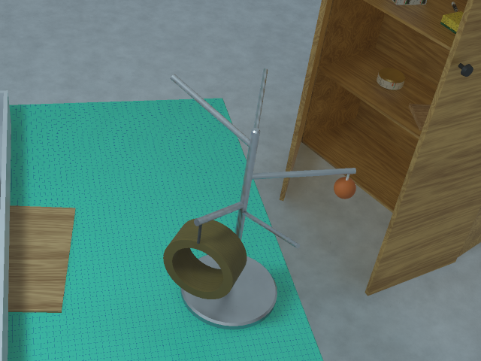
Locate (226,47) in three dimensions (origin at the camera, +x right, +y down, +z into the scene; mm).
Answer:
(-57, -545, 2942)

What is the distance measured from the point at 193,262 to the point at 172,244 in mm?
74

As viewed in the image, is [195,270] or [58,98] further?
[58,98]

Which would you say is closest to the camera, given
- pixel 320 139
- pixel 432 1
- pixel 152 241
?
pixel 152 241

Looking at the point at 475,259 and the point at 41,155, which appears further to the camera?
the point at 475,259

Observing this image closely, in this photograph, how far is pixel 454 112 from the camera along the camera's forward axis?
64.38 inches

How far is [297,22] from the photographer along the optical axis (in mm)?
3179

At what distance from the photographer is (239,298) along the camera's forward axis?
1.059 meters

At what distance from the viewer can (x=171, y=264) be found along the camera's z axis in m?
0.976

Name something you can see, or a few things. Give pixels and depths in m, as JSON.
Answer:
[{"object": "ball", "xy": [344, 188], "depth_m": 0.976}]

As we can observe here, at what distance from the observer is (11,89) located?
2529mm

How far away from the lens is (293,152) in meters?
2.127

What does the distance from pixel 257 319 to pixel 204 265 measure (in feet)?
0.360

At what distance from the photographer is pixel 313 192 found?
90.69 inches

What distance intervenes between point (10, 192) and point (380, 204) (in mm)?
1388

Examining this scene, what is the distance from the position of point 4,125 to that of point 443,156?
102.6cm

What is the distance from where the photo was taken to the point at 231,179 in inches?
50.69

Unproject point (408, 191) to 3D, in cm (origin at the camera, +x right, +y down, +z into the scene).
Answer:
(40.8, 2.6, 175.0)
